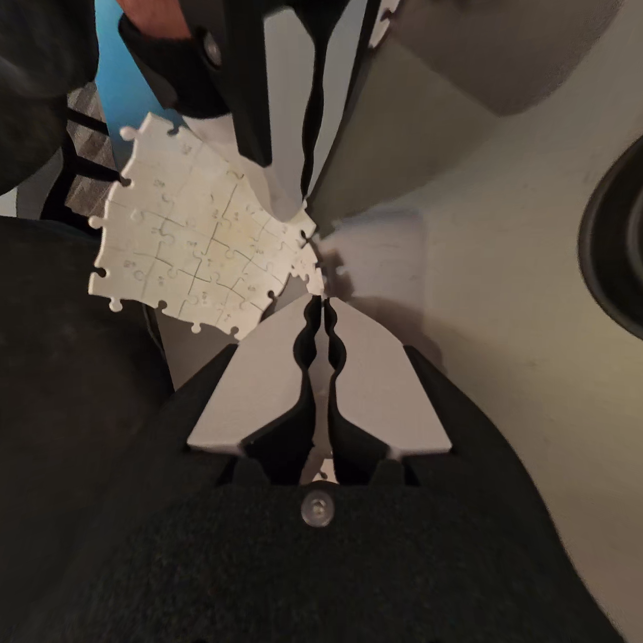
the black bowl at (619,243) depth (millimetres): 92
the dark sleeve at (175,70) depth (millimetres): 83
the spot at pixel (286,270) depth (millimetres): 178
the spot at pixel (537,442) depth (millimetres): 118
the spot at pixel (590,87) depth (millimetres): 98
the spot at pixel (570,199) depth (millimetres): 104
